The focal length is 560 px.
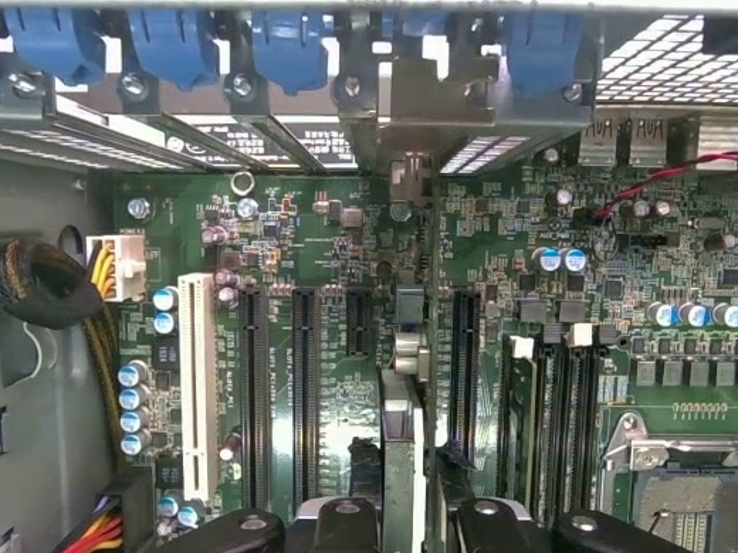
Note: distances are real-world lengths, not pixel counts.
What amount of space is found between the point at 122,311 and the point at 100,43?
14.1cm

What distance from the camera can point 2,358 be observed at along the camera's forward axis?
16.6cm

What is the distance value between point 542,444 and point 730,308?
0.088 meters

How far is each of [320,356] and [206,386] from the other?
44 mm

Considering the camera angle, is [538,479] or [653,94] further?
[538,479]

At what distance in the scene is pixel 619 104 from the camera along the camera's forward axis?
0.569 ft

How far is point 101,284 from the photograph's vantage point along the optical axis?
0.611 feet

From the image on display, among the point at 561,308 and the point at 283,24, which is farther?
the point at 561,308

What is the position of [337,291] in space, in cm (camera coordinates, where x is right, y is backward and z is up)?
(-1.2, -21.7, -0.6)

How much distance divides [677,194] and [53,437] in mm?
242

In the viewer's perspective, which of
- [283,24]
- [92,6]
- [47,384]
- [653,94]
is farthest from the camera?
[47,384]

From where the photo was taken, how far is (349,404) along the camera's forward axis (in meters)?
0.220

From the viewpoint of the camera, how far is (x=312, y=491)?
22.2cm

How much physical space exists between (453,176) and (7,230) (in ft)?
0.483

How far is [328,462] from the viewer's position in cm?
22.2

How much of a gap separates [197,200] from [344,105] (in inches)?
4.91

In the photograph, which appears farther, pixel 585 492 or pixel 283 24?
pixel 585 492

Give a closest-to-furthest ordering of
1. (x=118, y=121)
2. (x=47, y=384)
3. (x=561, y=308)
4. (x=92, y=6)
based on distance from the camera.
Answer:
(x=92, y=6) → (x=118, y=121) → (x=47, y=384) → (x=561, y=308)

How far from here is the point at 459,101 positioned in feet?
0.342

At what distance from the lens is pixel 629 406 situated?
0.713ft

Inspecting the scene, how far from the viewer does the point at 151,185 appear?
0.215 meters

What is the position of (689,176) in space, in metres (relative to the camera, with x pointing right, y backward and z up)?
(0.121, -0.208, 0.038)

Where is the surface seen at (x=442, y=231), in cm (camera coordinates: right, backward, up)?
(2.8, -21.3, 1.7)
